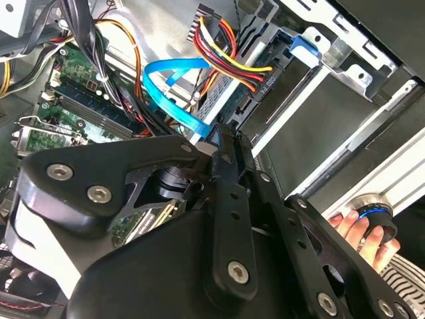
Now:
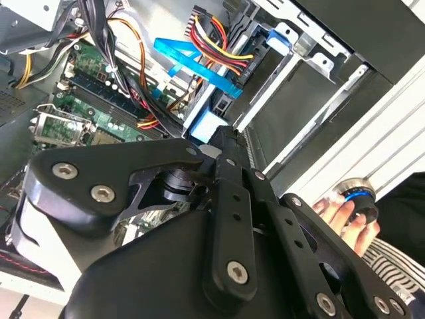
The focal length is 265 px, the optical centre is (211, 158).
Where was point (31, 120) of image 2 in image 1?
[13, 134]
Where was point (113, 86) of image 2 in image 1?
[105, 96]
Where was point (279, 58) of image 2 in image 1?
[304, 70]
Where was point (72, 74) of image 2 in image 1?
[58, 83]
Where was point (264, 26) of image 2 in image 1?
[286, 31]
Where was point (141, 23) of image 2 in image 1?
[137, 25]
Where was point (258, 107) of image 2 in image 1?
[276, 129]
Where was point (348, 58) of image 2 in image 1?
[393, 71]
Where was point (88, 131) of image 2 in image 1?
[78, 144]
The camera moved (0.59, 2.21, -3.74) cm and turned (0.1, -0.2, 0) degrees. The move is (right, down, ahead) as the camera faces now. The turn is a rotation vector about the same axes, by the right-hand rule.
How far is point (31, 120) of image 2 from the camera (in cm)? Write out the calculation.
In image 1: (13, 134)
Lens distortion: small
Corrected for the turn = (13, 134) rotated by (-0.1, 0.2, 0) degrees = (14, 135)
Parallax in x = 14 − 31 = -17 px
Pixels from centre = 14 − 211 = -197 px
Depth = (focal length × move right − pixels from centre × move ahead) ÷ parallax = (265 × 0.59 − (-197) × (-3.74)) ÷ (-17) = (156.35 − 736.78) ÷ (-17) = -580.43 ÷ (-17) = 34.1 cm
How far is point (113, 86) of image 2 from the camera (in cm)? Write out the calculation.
In image 1: (105, 96)
Lens distortion: small
Corrected for the turn = (105, 96) rotated by (-0.1, 0.2, 0) degrees = (106, 97)
Parallax in y = 97 − 86 = 11 px
Pixels from centre = 97 − 158 = -61 px
Depth = (focal length × move down − pixels from centre × move ahead) ÷ parallax = (265 × 2.21 − (-61) × (-3.74)) ÷ 11 = (585.65 − 228.14) ÷ 11 = 357.51 ÷ 11 = 32.5 cm
